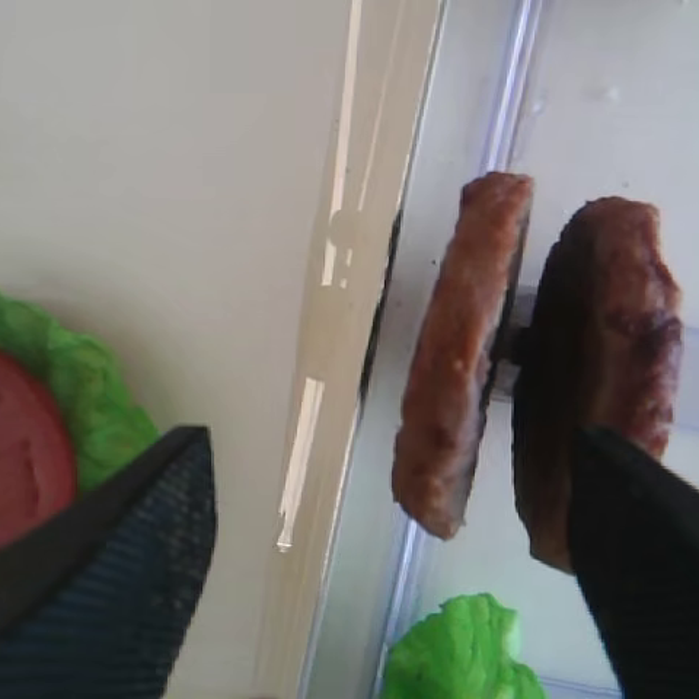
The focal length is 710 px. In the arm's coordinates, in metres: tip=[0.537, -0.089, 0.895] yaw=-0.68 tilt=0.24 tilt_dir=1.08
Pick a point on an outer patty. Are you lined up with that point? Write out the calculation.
Outer patty: at (441, 404)
Where the gripper would land: (395, 436)
Error right in the image ≈ 0.009 m
Error up in the image ≈ 0.008 m
Image right, in the arm's axes = (cos(yaw), sin(yaw)) = (cos(-0.68), sin(-0.68)) = (0.778, -0.629)
Image up, in the arm's axes = (-sin(yaw), cos(yaw)) = (0.629, 0.778)
Move = error right × image right + error up × image up = 0.009 × (0.778, -0.629) + 0.008 × (0.629, 0.778) = (0.012, 0.001) m
Goal = tip + move = (0.537, -0.089) + (0.012, 0.001) = (0.549, -0.088) m
Length of the move = √(0.012² + 0.001²) = 0.012 m
Lined up (within 0.02 m)? 0.012 < 0.02, so yes
